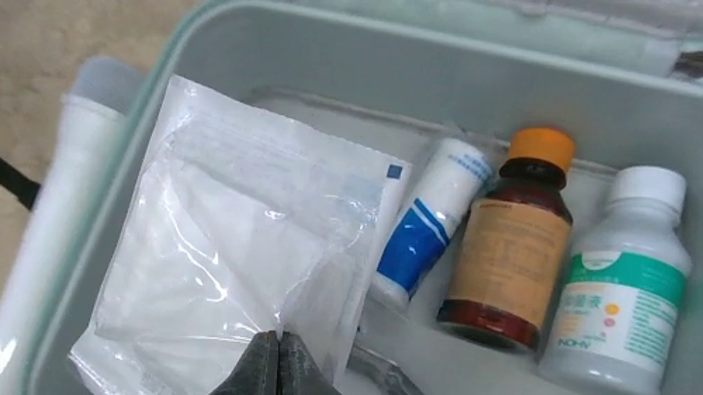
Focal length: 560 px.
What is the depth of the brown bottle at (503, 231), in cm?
23.6
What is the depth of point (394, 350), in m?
0.273
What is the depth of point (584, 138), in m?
0.251
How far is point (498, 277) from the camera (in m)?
0.232
